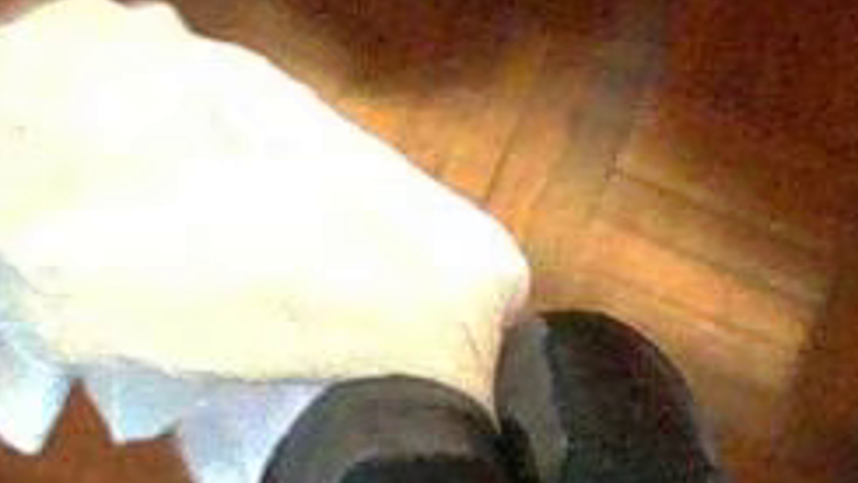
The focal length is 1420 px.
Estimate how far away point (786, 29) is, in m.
0.691
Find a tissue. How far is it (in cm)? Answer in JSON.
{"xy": [138, 232], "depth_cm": 11.5}
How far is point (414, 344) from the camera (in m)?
0.100
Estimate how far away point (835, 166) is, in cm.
68.5
